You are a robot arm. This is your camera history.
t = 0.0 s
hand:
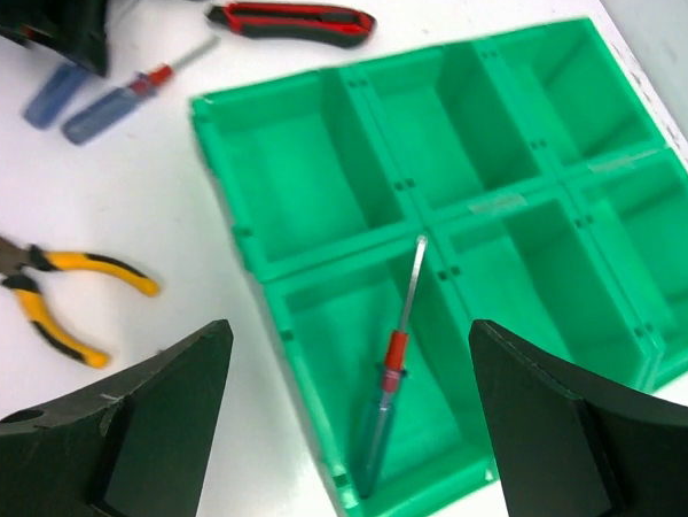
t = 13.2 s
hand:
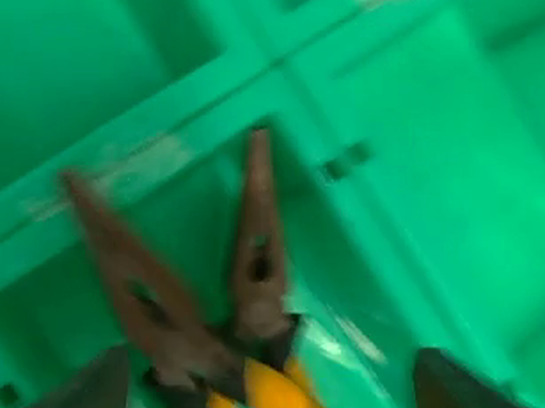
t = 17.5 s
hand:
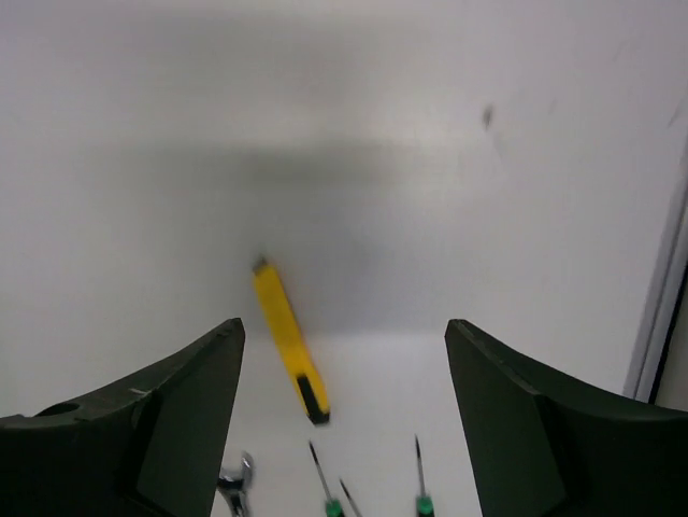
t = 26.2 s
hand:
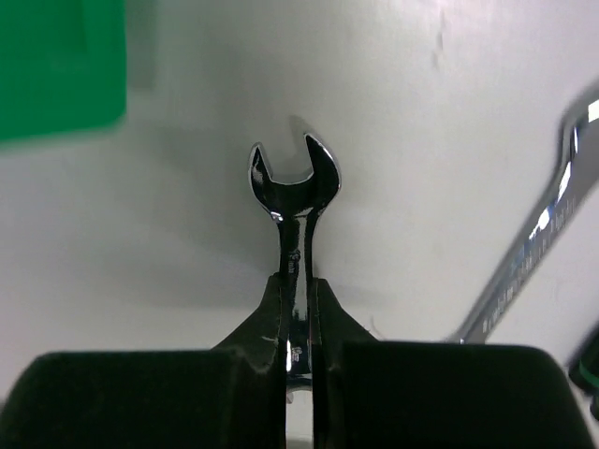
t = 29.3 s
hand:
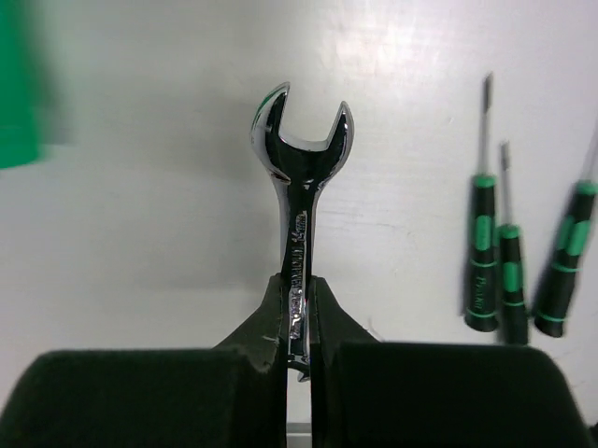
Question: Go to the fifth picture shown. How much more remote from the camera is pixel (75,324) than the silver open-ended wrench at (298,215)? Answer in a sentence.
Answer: Subtracting the depth of the silver open-ended wrench at (298,215) from that of pixel (75,324) gives 10.6 cm.

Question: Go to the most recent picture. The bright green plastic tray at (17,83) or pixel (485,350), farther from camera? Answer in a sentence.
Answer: For the bright green plastic tray at (17,83) versus pixel (485,350), the deeper object is the bright green plastic tray at (17,83).

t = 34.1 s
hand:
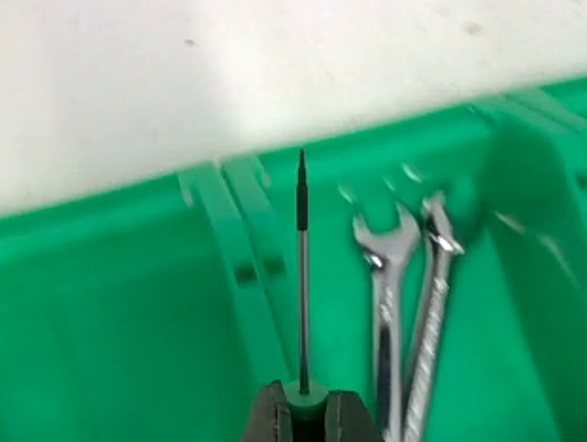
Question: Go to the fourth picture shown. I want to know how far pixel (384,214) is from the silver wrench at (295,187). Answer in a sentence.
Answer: distance from pixel (384,214) to the silver wrench at (295,187) is roughly 3.5 cm

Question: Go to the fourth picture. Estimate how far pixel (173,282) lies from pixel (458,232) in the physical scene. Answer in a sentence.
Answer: The estimated distance from pixel (173,282) to pixel (458,232) is 11.6 cm.

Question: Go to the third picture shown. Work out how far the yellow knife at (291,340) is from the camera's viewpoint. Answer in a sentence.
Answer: From the lens, the yellow knife at (291,340) is about 22.5 cm away.

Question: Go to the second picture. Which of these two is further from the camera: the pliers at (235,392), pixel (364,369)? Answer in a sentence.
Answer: Seen from the camera, of the pliers at (235,392) and pixel (364,369) the further one is pixel (364,369).

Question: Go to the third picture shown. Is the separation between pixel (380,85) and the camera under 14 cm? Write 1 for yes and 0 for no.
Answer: 0

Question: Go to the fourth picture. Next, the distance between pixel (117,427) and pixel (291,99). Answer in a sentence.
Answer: The estimated distance from pixel (291,99) to pixel (117,427) is 9.7 cm.

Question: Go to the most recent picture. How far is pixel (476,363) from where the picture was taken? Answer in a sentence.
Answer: The z-distance from the camera to pixel (476,363) is 30.7 cm.

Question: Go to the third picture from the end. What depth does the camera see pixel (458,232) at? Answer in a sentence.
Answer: Pixel (458,232) lies at roughly 14.0 cm from the camera.

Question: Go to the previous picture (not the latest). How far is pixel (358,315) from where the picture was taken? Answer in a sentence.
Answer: Relative to the camera, pixel (358,315) sits at a depth of 23.1 cm.

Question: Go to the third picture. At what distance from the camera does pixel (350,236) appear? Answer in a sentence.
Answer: The picture puts pixel (350,236) at a depth of 21.3 cm.

